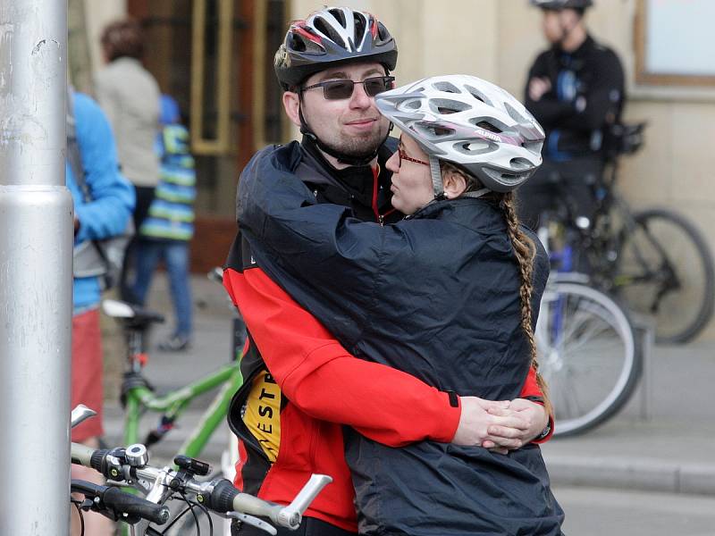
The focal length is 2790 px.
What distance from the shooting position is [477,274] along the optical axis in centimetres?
512

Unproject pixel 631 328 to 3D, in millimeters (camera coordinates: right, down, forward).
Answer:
(1384, 305, 14117)

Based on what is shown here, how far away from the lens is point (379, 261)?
5023mm

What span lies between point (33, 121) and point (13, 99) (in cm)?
5

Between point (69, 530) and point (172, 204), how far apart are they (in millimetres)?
14111

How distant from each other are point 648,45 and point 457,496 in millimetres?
16097

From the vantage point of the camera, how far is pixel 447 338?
16.6 feet

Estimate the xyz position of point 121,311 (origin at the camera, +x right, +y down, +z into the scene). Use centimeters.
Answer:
(-90, 16, 1059)

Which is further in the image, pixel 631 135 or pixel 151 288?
pixel 151 288

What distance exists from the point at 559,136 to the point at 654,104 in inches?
87.6

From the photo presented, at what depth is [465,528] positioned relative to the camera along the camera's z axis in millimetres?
4937

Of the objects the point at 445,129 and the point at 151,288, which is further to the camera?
the point at 151,288

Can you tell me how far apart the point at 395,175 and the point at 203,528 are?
5.36m

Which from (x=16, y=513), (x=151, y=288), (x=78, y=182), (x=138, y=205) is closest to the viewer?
(x=16, y=513)

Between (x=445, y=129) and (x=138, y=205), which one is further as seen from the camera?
(x=138, y=205)

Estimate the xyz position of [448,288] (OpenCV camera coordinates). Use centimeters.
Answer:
(16, 4, 505)

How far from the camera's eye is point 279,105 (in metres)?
23.2

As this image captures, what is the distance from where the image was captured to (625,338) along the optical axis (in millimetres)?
14164

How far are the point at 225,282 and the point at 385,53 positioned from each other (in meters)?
0.67

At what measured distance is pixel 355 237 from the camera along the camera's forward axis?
200 inches

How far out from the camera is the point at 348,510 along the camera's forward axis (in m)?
5.34

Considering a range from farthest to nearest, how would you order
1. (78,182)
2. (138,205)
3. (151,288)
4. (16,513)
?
(151,288) → (138,205) → (78,182) → (16,513)

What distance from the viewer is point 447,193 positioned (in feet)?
17.5
